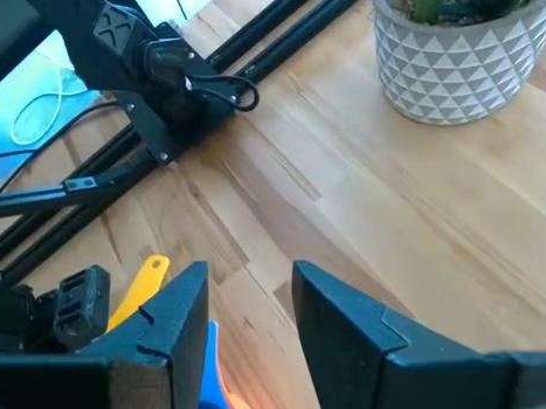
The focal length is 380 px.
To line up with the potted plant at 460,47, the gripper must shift right.
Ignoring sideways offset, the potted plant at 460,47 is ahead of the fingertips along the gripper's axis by 20 cm.
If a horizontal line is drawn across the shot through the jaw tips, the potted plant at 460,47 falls above it.
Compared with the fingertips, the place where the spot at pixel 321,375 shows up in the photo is lower.
